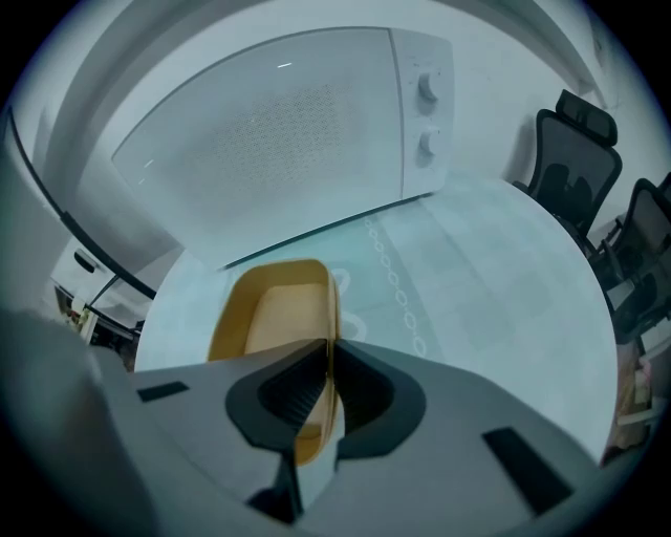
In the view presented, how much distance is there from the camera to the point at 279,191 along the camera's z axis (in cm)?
18.6

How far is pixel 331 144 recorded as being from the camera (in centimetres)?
15.9

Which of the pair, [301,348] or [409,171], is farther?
[409,171]

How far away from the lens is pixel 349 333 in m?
0.16

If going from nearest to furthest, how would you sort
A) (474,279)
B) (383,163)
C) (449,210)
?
(474,279), (383,163), (449,210)

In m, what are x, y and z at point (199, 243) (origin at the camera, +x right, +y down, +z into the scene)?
(-0.210, -0.033, 0.202)

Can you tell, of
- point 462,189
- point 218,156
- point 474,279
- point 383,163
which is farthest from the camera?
point 462,189

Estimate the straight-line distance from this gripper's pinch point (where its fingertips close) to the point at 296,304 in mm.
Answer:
63

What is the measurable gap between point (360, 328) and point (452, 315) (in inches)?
3.99

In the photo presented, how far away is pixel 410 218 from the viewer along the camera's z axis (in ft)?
0.78

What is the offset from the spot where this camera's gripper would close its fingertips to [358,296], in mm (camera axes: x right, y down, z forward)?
(34, -16, 76)

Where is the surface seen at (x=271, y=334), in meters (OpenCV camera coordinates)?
(-0.065, 0.071, 0.148)

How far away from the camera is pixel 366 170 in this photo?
19.3 cm

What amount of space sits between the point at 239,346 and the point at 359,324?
5.24 inches

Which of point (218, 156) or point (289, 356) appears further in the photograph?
point (218, 156)

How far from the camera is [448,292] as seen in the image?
6.23 inches

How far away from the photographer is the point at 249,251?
0.789 feet

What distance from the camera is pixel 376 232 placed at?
9.31 inches

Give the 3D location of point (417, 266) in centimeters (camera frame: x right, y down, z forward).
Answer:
(10.5, 0.2, 18.7)

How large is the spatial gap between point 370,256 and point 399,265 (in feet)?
0.14

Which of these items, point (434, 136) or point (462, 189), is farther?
point (462, 189)

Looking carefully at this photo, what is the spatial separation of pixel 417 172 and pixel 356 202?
0.11 m

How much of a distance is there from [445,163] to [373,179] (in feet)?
0.44

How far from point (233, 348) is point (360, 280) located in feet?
0.55

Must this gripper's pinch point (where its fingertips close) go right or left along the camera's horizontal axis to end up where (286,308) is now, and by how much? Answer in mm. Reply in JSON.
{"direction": "left", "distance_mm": 43}

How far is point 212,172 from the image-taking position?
0.461ft

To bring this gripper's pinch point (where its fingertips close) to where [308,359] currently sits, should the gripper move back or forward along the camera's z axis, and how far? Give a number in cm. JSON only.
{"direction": "back", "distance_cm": 2.6}
